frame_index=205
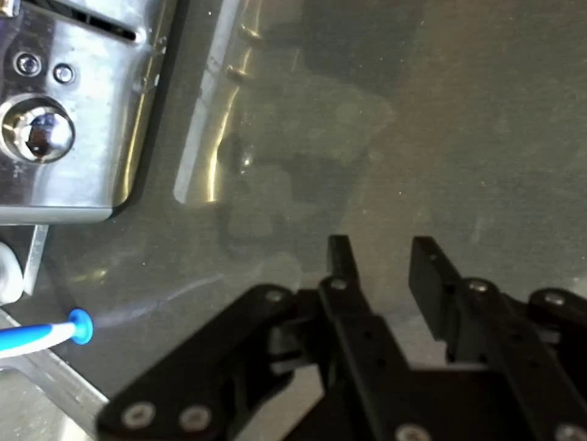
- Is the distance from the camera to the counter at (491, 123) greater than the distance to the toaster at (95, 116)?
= No.
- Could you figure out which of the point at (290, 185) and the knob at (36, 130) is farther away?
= point at (290, 185)
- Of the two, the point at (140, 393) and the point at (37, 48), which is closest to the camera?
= point at (140, 393)
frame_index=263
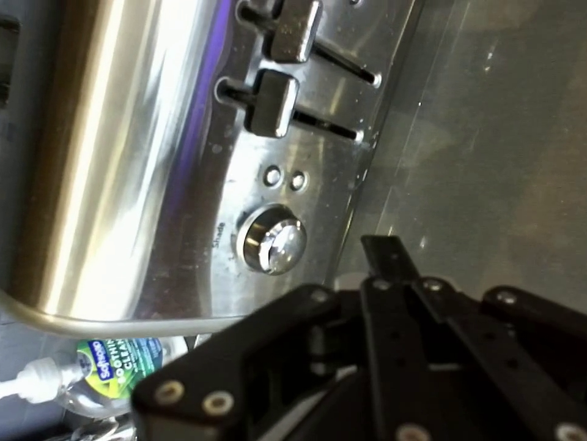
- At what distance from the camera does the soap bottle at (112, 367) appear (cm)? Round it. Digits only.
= 37
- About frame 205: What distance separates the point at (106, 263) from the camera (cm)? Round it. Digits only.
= 38
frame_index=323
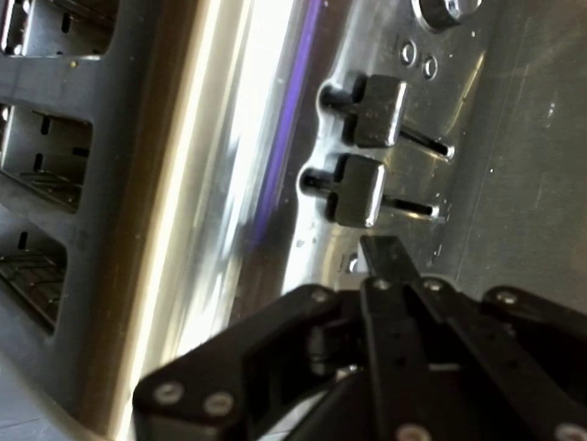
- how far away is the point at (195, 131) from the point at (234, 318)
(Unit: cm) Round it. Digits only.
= 7
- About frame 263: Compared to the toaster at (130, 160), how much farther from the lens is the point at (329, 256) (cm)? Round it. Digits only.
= 10
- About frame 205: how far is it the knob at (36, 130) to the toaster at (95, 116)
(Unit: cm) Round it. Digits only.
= 4
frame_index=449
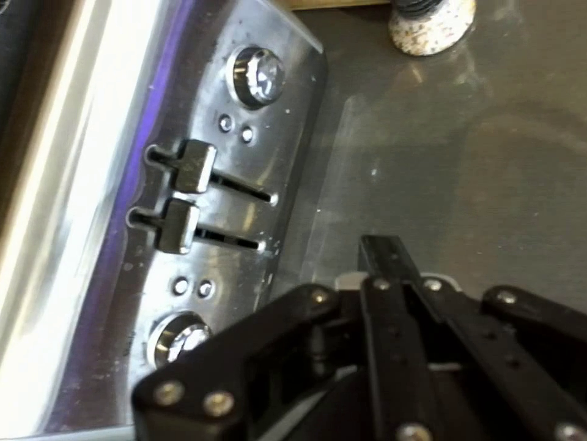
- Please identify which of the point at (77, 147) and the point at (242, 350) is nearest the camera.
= point at (242, 350)
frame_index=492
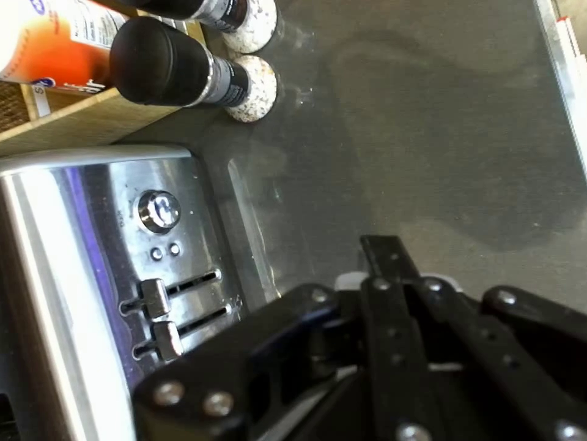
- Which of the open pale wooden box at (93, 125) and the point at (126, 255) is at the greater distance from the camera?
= open pale wooden box at (93, 125)
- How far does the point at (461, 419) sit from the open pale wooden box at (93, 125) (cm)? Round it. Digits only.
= 45
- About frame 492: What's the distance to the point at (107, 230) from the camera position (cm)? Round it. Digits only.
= 34
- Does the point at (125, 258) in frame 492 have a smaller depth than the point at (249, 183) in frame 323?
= No.
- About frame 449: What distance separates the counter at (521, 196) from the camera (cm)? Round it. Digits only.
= 28
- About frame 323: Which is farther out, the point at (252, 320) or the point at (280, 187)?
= point at (280, 187)
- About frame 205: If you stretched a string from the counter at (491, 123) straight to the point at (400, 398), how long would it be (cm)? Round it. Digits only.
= 20
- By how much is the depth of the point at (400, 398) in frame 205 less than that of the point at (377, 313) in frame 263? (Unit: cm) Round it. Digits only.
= 3
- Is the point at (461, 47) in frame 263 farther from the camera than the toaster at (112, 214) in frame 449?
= Yes.
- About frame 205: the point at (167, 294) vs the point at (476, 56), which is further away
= point at (167, 294)
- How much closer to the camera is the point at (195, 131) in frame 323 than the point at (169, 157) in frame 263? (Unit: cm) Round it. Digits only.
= 3
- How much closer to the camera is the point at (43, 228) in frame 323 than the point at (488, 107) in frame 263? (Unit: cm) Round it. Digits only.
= 7
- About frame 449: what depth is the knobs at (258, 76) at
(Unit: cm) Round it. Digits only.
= 28
